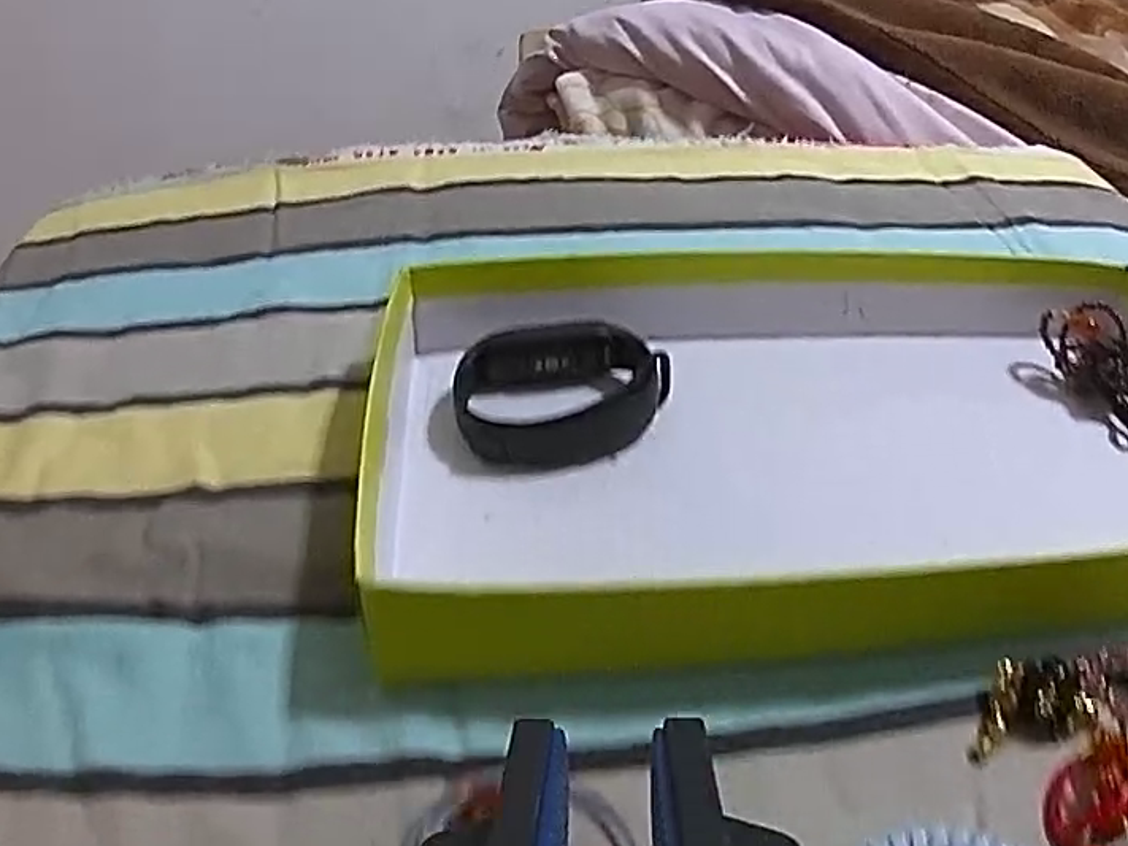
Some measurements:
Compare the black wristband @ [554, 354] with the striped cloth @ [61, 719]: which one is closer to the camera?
The striped cloth, by the look of it.

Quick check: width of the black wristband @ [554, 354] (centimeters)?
Around 6.9 centimeters across.

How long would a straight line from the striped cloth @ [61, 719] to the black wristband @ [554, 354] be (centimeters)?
Looks like 18.3 centimeters.

